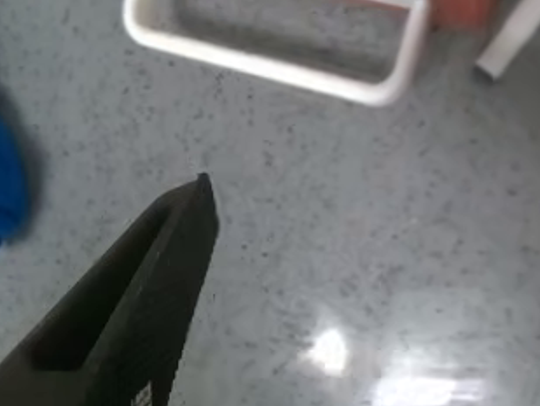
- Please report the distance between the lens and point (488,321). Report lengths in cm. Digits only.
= 28.0
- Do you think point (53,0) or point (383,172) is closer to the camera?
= point (383,172)
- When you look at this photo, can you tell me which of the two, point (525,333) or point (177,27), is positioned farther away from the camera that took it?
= point (177,27)
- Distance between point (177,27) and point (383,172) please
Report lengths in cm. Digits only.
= 14.6
